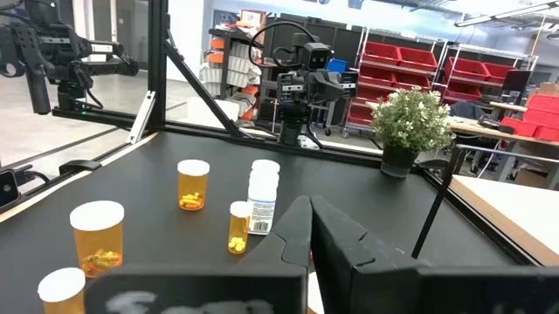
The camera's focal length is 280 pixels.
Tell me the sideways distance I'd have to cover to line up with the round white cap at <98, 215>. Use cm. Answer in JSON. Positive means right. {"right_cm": -19.0}
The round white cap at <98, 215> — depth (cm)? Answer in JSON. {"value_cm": 27.5}
